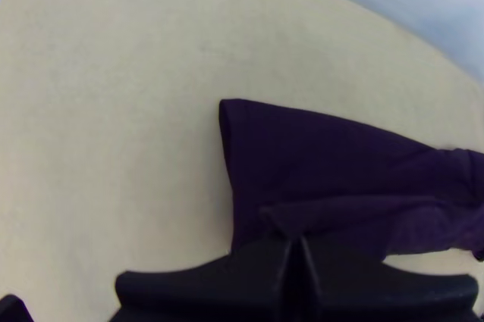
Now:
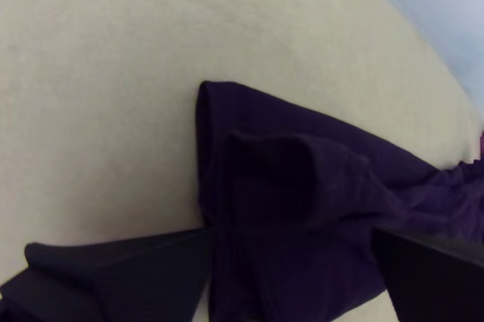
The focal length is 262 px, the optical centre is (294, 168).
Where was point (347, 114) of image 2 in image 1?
[331, 109]
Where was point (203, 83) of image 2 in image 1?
[221, 101]
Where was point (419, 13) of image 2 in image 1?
[406, 6]
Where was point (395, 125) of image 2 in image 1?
[381, 111]
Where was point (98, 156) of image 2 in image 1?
[161, 156]
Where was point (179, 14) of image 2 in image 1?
[197, 62]
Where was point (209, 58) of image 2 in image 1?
[222, 88]
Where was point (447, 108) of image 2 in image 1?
[441, 89]
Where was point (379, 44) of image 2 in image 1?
[357, 47]
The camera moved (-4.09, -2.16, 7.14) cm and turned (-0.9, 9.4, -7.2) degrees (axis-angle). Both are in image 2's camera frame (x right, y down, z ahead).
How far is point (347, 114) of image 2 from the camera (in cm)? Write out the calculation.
Same point in image 1: (331, 109)
Lens distortion: small
With the camera's turn undone = (331, 109) rotated by (0.9, -9.4, 7.2) degrees = (295, 108)
Shift in x = 295 - 347 = -52 px
Pixels from centre = 295 - 294 = 1 px
Depth = (focal length · move right - pixels from centre · move ahead) / shift = (262 · (-4.09) - 1 · 7.14) / (-52) = (-1071.58 - 7.14) / (-52) = -1078.72 / (-52) = 20.7 cm
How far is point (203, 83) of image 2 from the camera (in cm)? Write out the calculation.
Same point in image 1: (221, 101)
Lens distortion: too large to triangulate
Depth ≈ 13.0 cm
